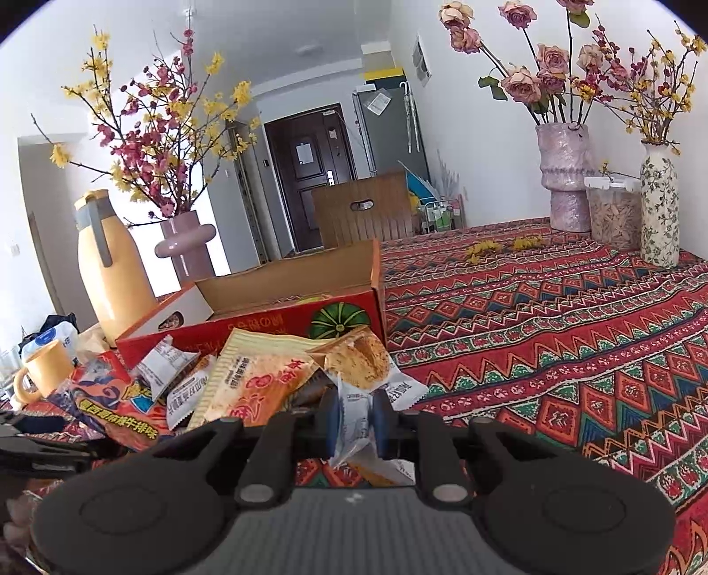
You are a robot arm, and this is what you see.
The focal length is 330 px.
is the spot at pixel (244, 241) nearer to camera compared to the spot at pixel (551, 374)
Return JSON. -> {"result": false}
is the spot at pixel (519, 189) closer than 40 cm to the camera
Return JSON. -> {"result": false}
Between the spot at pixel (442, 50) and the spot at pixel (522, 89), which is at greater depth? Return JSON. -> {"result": "spot at pixel (442, 50)"}
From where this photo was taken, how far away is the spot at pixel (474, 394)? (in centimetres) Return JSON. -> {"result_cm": 23.4}
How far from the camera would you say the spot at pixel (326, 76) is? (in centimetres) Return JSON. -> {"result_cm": 370.3}
